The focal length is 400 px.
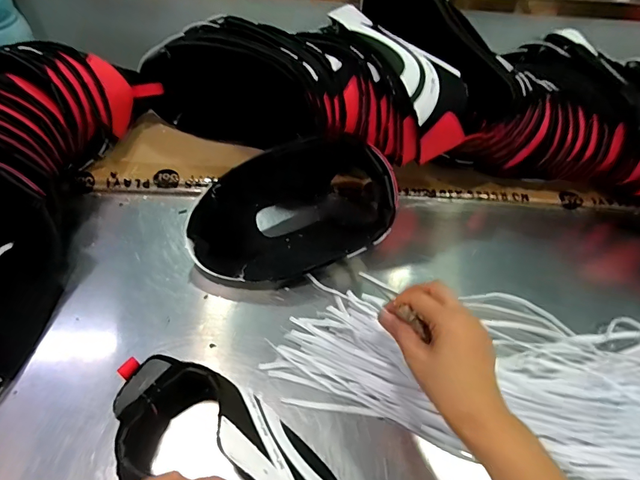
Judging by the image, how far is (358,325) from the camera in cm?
45.1

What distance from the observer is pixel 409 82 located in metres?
0.474

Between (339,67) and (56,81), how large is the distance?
33.8cm

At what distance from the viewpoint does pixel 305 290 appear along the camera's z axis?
0.477 metres

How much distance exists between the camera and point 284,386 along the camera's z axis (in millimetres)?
408

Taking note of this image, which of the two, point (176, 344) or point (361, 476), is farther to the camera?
point (176, 344)

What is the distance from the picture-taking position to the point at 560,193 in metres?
0.638

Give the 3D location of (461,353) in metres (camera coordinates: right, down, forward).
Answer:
(0.108, 0.088, 0.322)

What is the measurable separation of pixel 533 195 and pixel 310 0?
0.440m

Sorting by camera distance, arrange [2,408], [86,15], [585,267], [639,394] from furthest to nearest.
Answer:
[585,267]
[86,15]
[639,394]
[2,408]

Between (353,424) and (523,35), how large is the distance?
2.216 feet

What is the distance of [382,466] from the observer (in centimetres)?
38.6

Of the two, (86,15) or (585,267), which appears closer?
(86,15)

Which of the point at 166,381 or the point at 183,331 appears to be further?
the point at 183,331

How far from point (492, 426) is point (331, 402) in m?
0.154

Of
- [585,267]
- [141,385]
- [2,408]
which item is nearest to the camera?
[141,385]

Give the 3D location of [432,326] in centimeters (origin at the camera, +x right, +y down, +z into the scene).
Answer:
(9.1, 7.1, 34.1)

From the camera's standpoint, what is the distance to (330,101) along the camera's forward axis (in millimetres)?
505

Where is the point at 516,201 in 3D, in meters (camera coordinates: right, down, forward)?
(0.285, -0.056, 0.617)

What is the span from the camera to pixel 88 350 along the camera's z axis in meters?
0.399

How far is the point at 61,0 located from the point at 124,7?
0.284ft

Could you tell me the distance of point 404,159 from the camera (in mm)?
546

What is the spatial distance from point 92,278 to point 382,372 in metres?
0.348
